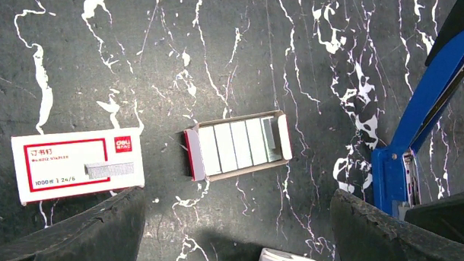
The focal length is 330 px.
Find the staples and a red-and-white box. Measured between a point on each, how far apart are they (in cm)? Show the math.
Staples: at (237, 144), depth ≈ 24.5 cm
Red-and-white box: at (77, 165), depth ≈ 19.3 cm
Difference across the image ≈ 9.4 cm
Depth difference = 24.5 - 19.3 = 5.2 cm
Distance = sqrt(difference across the image^2 + depth difference^2) = sqrt(9.4^2 + 5.2^2) = 10.7 cm
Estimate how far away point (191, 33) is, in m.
0.23
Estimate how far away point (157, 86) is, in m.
0.23
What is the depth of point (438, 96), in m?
0.25
